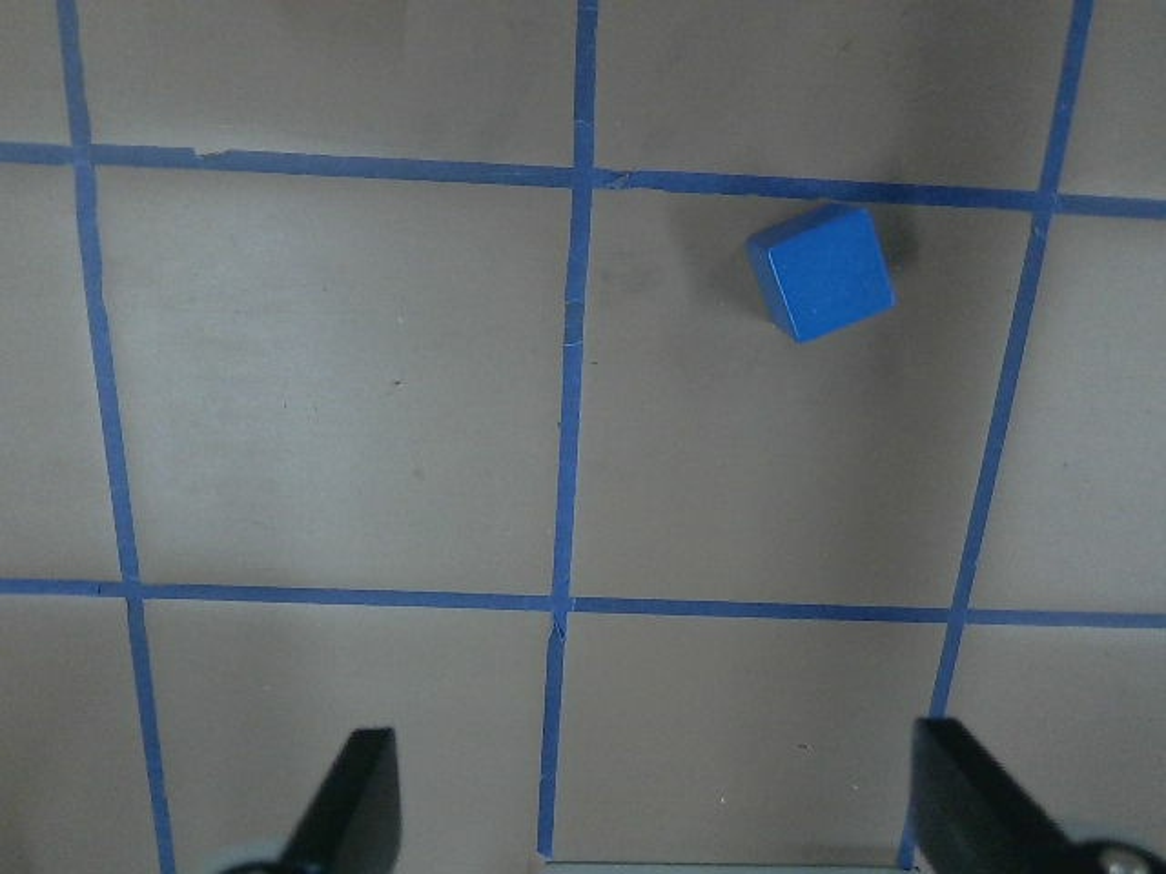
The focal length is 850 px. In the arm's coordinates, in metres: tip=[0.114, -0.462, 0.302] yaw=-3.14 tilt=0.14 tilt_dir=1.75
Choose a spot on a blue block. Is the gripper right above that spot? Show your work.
Blue block: pixel (820, 264)
Where the gripper would land: (595, 405)
Gap right in the picture ≈ 0.102 m
Gap up in the picture ≈ 0.075 m
Picture right, in the arm's axes = (cos(yaw), sin(yaw)) = (cos(-3.14), sin(-3.14)) = (-1.000, -0.002)
Picture up, in the arm's axes = (-sin(yaw), cos(yaw)) = (0.002, -1.000)
Move = gap right · picture right + gap up · picture up = 0.102 · (-1.000, -0.002) + 0.075 · (0.002, -1.000) = (-0.102, -0.075) m
New position = tip + move = (0.114, -0.462) + (-0.102, -0.075) = (0.012, -0.537) m
Distance to move = √((-0.102)² + (-0.075)²) = 0.127 m
Lined up (within 0.02 m)? 0.127 ≥ 0.02, so no
